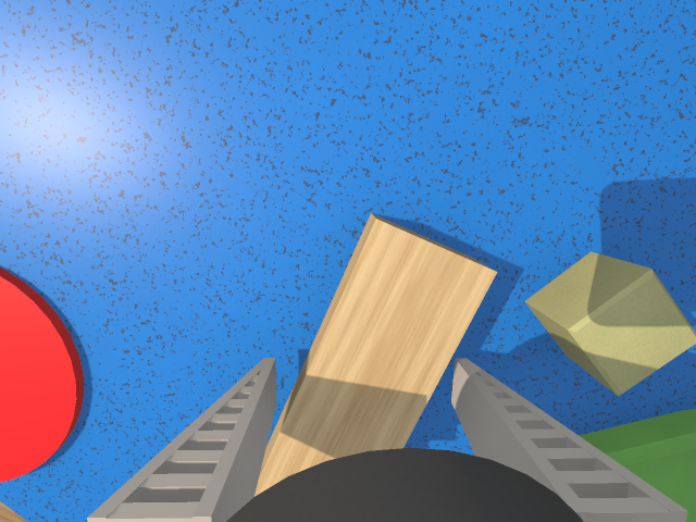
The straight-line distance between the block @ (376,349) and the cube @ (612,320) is sixty-eight millimetres.
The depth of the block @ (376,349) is one hundred thirteen millimetres.
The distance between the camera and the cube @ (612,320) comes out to one hundred four millimetres.
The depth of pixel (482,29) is one hundred thirteen millimetres.
